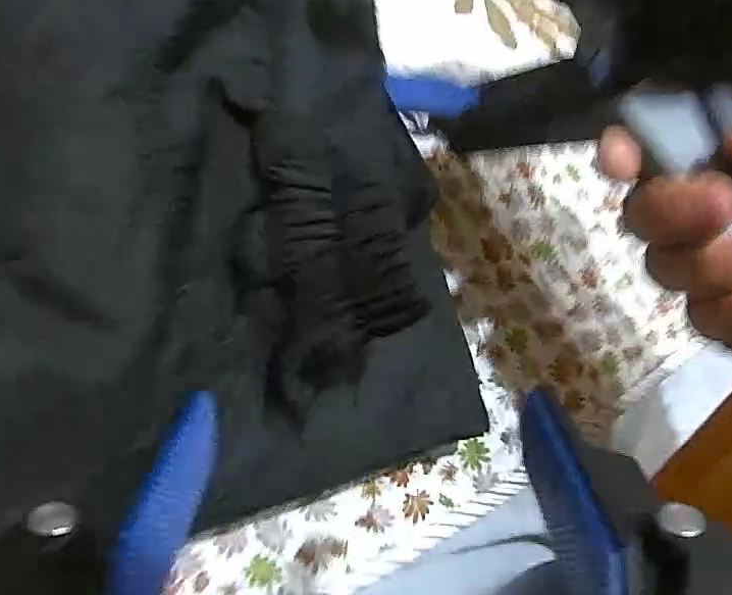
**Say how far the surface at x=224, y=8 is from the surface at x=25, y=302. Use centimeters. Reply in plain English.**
My estimate is 10.9 cm.

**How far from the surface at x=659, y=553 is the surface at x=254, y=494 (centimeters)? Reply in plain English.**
About 12.7 cm apart.

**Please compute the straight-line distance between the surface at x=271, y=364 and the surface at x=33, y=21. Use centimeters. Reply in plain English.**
Around 12.1 cm, point to point.

